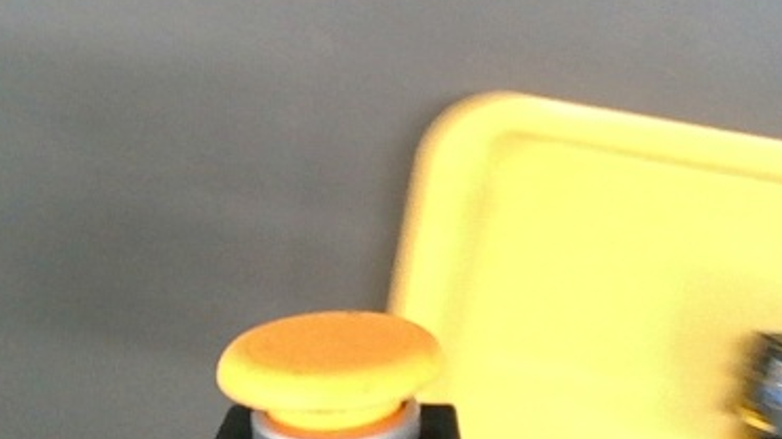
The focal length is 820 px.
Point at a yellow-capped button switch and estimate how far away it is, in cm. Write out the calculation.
Location: (326, 372)
Endpoints: (217, 373), (436, 373)
Span in pixels = 436 - 217 = 219 px
Actual span ≈ 3.8 cm
Depth = focal length * actual span / span in pixels = 820 * 3.8 / 219 = 14.2 cm
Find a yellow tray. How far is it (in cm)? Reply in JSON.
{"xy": [598, 259], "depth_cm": 38.1}
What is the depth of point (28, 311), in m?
0.410
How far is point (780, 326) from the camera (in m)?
0.386
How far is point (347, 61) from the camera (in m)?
0.364
